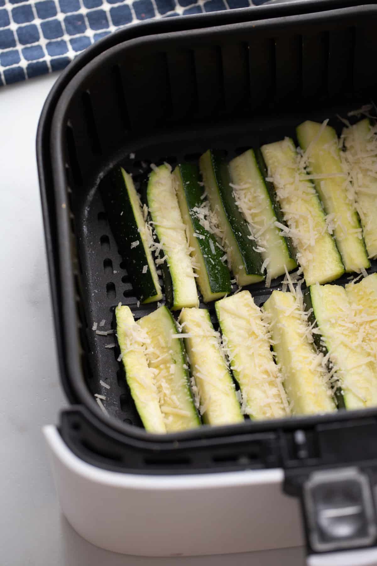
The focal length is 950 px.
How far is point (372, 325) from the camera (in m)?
0.463
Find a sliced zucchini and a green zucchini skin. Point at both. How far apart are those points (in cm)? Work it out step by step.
Sliced zucchini: pixel (333, 191), depth ≈ 50.0 cm
Green zucchini skin: pixel (128, 235), depth ≈ 48.7 cm
Gap across the image ≈ 11.0 cm
Depth gap = 50.0 - 48.7 = 1.3 cm
Straight-line distance = sqrt(gap across the image^2 + depth gap^2) = sqrt(11.0^2 + 1.3^2) = 11.1 cm
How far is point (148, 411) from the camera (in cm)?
44.1
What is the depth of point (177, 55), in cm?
48.0
